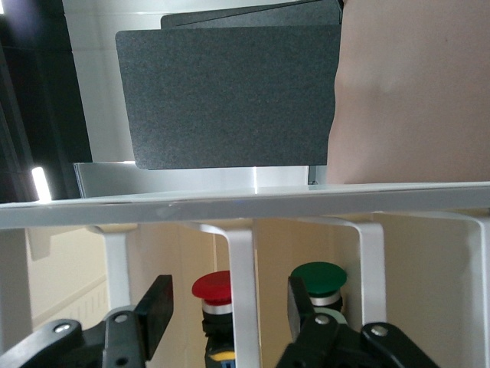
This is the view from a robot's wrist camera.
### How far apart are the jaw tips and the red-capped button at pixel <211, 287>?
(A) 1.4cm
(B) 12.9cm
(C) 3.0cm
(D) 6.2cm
C

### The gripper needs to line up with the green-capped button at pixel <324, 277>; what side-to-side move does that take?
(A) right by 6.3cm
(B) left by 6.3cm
A

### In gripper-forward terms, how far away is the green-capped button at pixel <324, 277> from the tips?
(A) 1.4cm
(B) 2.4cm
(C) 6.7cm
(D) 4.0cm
D

